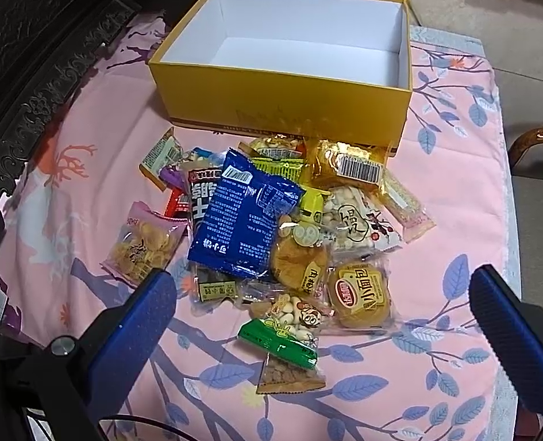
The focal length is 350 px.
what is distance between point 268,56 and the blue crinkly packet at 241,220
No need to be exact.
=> 13 in
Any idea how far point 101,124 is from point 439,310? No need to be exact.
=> 22 in
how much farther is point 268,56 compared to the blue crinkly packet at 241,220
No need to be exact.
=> 8 in
